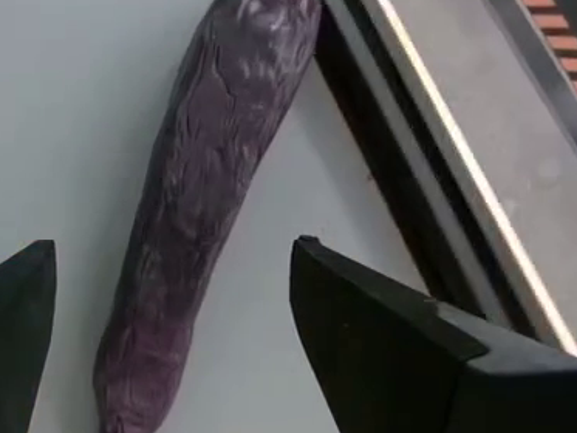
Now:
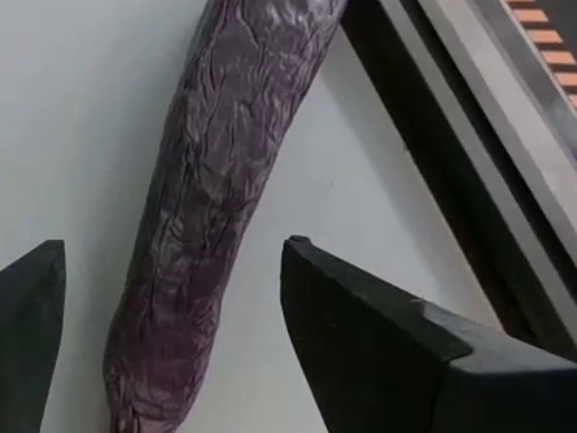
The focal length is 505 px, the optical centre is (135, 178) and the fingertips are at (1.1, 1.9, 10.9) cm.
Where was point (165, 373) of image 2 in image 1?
[145, 385]
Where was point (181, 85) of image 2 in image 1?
[164, 128]
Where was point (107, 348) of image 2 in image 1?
[96, 362]
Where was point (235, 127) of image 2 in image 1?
[209, 172]
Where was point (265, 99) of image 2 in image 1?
[235, 147]
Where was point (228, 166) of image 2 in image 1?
[201, 207]
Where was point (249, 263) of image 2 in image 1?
[217, 293]
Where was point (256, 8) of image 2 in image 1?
[229, 61]
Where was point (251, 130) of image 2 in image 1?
[222, 174]
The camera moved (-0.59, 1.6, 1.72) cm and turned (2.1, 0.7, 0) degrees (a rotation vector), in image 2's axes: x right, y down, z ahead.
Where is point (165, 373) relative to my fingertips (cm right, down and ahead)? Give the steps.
Same point in image 1: (145, 385)
Lens distortion: small
Without the rotation = (145, 385) rotated by (-2.1, -0.7, 0) degrees = (139, 407)
Parallax in y = 407 - 373 = 34 px
Pixels from centre = 407 - 178 = 229 px
Depth = (focal length × move down - pixels from centre × move ahead) / parallax = (505 × 1.6 - 229 × 1.72) / 34 = (808 - 393.88) / 34 = 414.12 / 34 = 12.2 cm
Right of the camera = (x - centre x) × depth / focal length = (165 - 135) × 12.2 / 505 = 0.7 cm
Down from the camera = (y - centre y) × depth / focal length = (373 - 178) × 12.2 / 505 = 4.7 cm
Offset = (right, down, depth) - fingertips = (0.7, 4.7, 12.2) - (1.1, 1.9, 10.9) = (-0.4, 2.8, 1.3) cm
If I closed now, would that point be between the fingertips? no
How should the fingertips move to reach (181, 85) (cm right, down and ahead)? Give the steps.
Same point in image 1: (164, 128)
Lens distortion: small
Without the rotation = (164, 128) rotated by (-2.1, -0.7, 0) degrees = (158, 147)
Parallax in y = 147 - 85 = 62 px
Pixels from centre = 147 - 178 = -31 px
Depth = (focal length × move down - pixels from centre × move ahead) / parallax = (505 × 1.6 - (-31) × 1.72) / 62 = (808 - (-53.32)) / 62 = 861.32 / 62 = 13.9 cm
Right of the camera = (x - centre x) × depth / focal length = (181 - 135) × 13.9 / 505 = 1.3 cm
Down from the camera = (y - centre y) × depth / focal length = (85 - 178) × 13.9 / 505 = -2.6 cm
Offset = (right, down, depth) - fingertips = (1.3, -2.6, 13.9) - (1.1, 1.9, 10.9) = (0.2, -4.5, 3.0) cm
If I closed now, would that point be between the fingertips? no
